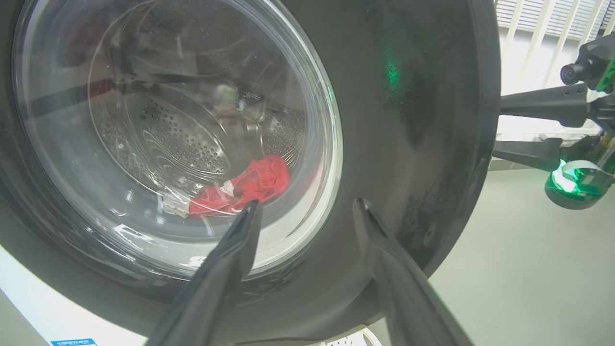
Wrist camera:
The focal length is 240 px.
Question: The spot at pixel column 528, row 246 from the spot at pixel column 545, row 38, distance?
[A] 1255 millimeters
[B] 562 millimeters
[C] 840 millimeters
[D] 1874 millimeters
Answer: A

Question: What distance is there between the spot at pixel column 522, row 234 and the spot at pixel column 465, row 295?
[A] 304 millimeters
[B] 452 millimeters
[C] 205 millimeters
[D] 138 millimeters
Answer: B

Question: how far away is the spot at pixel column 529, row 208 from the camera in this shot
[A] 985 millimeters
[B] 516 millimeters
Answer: A

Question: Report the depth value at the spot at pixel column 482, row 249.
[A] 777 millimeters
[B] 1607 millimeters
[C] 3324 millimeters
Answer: A

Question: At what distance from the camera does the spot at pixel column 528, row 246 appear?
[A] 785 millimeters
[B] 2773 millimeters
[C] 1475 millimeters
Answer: A

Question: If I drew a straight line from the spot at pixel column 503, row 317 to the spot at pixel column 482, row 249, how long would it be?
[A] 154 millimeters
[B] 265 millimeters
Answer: B

